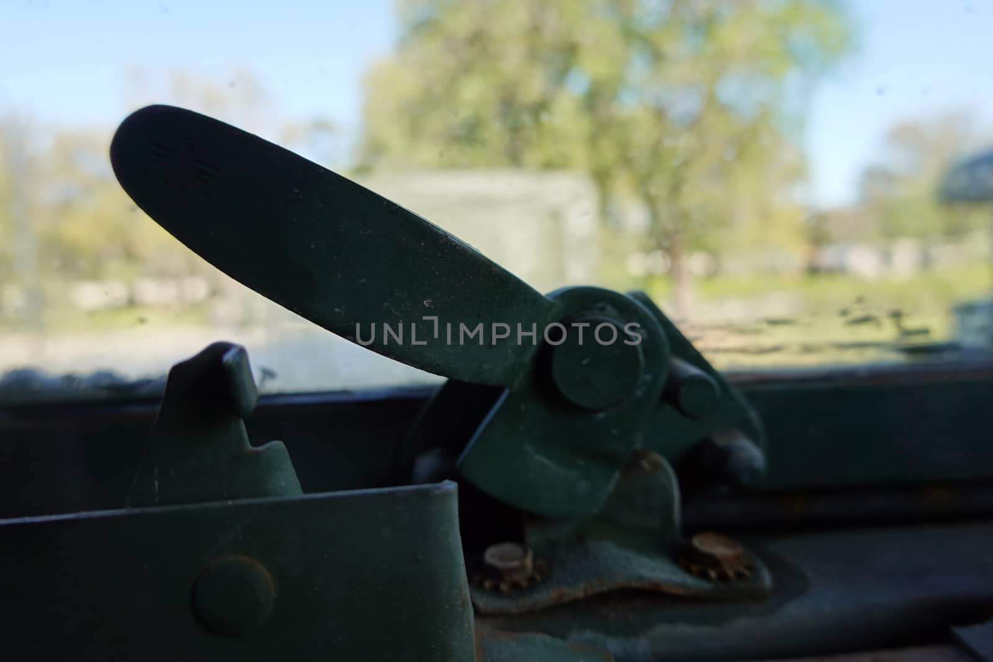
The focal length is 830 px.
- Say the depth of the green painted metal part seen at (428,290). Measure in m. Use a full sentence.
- The range from the camera to the green painted metal part seen at (428,290) is 0.164 meters.
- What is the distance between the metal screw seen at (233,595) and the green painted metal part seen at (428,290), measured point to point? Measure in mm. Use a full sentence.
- Measured in 3D, the distance from the metal screw seen at (233,595) to the green painted metal part seen at (428,290) is 67 millimeters.
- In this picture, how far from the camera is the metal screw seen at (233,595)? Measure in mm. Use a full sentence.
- Measured from the camera, the metal screw seen at (233,595) is 150 millimeters away.
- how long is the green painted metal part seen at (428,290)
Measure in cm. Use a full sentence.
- The overall length of the green painted metal part seen at (428,290) works out to 14.1 centimeters.
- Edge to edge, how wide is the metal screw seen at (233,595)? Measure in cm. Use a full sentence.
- The real width of the metal screw seen at (233,595) is roughly 1.5 centimeters.
